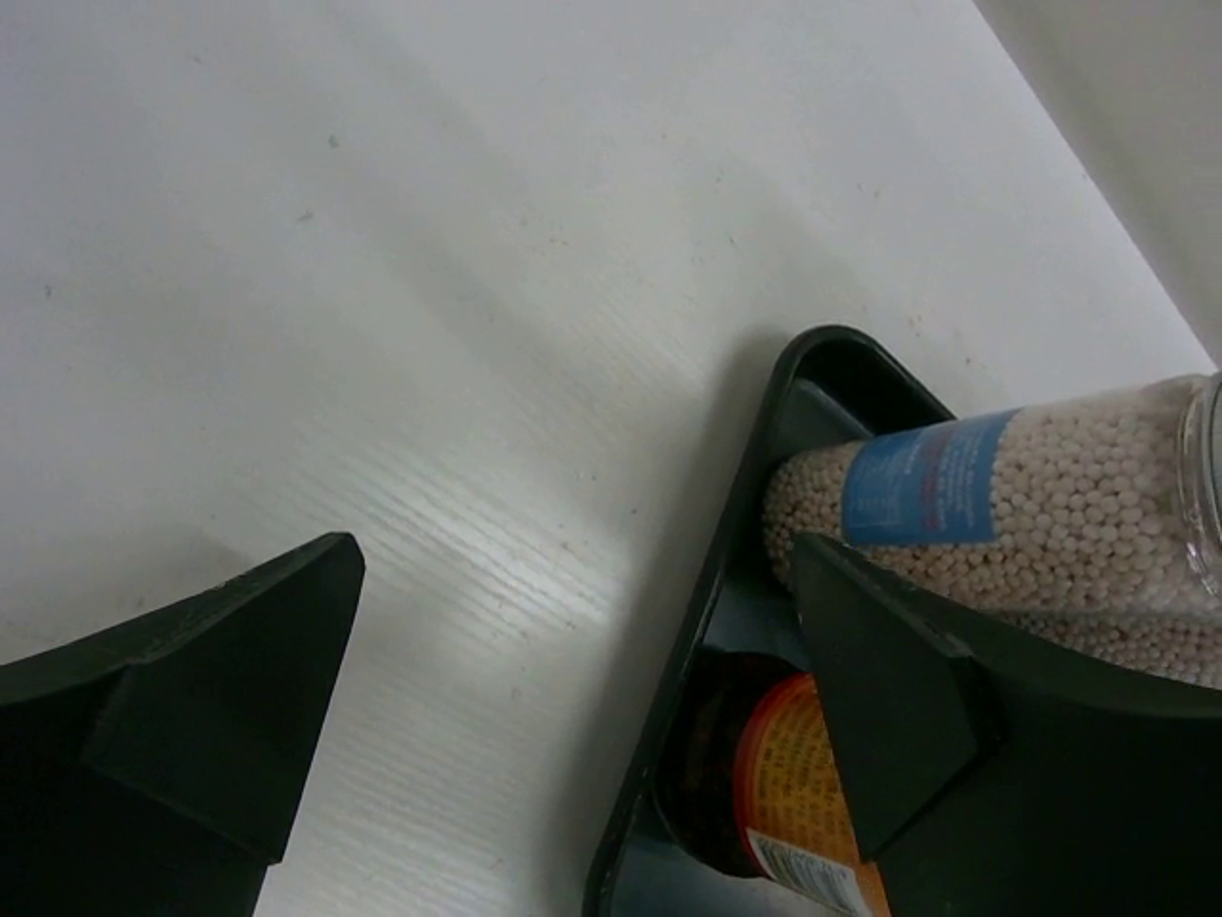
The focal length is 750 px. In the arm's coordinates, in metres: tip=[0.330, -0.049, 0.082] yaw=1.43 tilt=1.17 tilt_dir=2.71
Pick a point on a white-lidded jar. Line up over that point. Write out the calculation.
White-lidded jar: at (1075, 505)
Where the gripper would land: (439, 570)
Gap right in the picture ≈ 0.114 m
Gap up in the picture ≈ 0.012 m
Picture right, in the arm's axes = (cos(yaw), sin(yaw)) = (cos(1.43), sin(1.43)) = (0.140, 0.990)
Picture up, in the arm's axes = (-sin(yaw), cos(yaw)) = (-0.990, 0.140)
Move = gap right × picture right + gap up × picture up = 0.114 × (0.140, 0.990) + 0.012 × (-0.990, 0.140) = (0.004, 0.115) m
Target = tip + move = (0.330, -0.049) + (0.004, 0.115) = (0.334, 0.066) m
Distance to move = √(0.004² + 0.115²) = 0.115 m
Already lined up (within 0.02 m)? 0.115 ≥ 0.02, so no
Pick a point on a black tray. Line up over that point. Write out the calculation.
Black tray: at (837, 390)
Where the gripper would land: (439, 570)
Gap right in the picture ≈ 0.160 m
Gap up in the picture ≈ 0.075 m
Picture right, in the arm's axes = (cos(yaw), sin(yaw)) = (cos(1.43), sin(1.43)) = (0.140, 0.990)
Picture up, in the arm's axes = (-sin(yaw), cos(yaw)) = (-0.990, 0.140)
Move = gap right × picture right + gap up × picture up = 0.160 × (0.140, 0.990) + 0.075 × (-0.990, 0.140) = (-0.052, 0.169) m
Target = tip + move = (0.330, -0.049) + (-0.052, 0.169) = (0.278, 0.120) m
Distance to move = √((-0.052)² + 0.169²) = 0.177 m
Already lined up (within 0.02 m)? 0.177 ≥ 0.02, so no
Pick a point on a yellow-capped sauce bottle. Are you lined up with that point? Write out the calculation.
Yellow-capped sauce bottle: at (749, 793)
Where the gripper would land: (439, 570)
Gap right in the picture ≈ 0.068 m
Gap up in the picture ≈ -0.059 m
Picture right, in the arm's axes = (cos(yaw), sin(yaw)) = (cos(1.43), sin(1.43)) = (0.140, 0.990)
Picture up, in the arm's axes = (-sin(yaw), cos(yaw)) = (-0.990, 0.140)
Move = gap right × picture right + gap up × picture up = 0.068 × (0.140, 0.990) + (-0.059) × (-0.990, 0.140) = (0.068, 0.059) m
Target = tip + move = (0.330, -0.049) + (0.068, 0.059) = (0.398, 0.010) m
Distance to move = √(0.068² + 0.059²) = 0.090 m
Lined up (within 0.02 m)? 0.090 ≥ 0.02, so no
